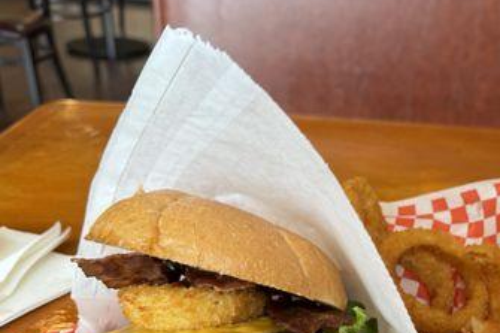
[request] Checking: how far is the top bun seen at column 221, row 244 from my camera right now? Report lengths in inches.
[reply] approximately 16.7 inches
